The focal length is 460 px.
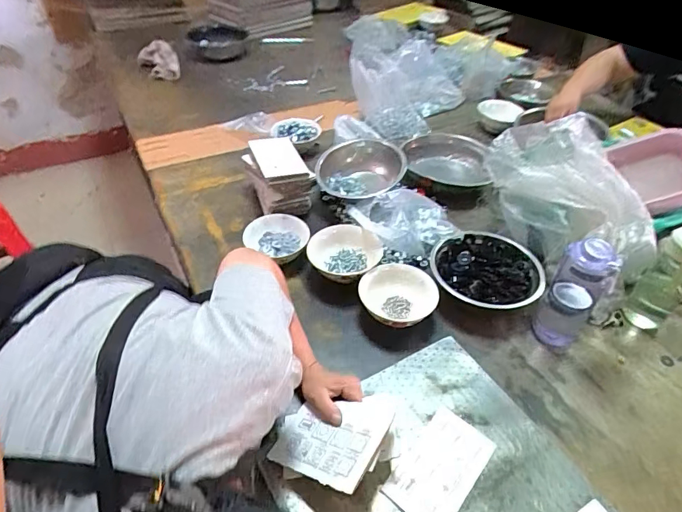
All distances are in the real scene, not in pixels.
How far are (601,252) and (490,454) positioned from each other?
0.345 meters

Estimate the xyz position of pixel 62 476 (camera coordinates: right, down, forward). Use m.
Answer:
(-0.290, 0.229, 0.475)

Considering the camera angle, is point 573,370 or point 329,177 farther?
point 329,177

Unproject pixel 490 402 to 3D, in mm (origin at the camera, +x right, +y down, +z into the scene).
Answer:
(241, 237, 735)

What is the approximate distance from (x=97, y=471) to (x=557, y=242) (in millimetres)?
847

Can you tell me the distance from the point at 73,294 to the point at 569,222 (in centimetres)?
86.1

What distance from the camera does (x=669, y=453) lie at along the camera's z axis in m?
0.679

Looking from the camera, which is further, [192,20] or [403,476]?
[192,20]

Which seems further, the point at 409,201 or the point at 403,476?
the point at 409,201

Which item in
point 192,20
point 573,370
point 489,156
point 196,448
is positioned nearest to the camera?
point 196,448

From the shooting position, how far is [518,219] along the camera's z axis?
37.28 inches

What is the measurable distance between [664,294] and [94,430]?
2.909 feet

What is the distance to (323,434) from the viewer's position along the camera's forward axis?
0.647 m

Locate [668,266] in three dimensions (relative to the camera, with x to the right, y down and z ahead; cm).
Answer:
(58.8, 1.8, 81.9)

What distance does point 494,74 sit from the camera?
155.1cm

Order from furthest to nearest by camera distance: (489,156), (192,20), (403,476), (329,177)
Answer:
1. (192,20)
2. (329,177)
3. (489,156)
4. (403,476)

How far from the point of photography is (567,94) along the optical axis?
128.2cm

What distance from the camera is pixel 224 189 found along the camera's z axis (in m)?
1.072

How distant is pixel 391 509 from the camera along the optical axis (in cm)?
61.6

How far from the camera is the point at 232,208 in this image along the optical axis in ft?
3.657

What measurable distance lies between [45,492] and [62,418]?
73 mm

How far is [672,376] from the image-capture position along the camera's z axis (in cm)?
78.5

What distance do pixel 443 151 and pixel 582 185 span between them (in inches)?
17.88
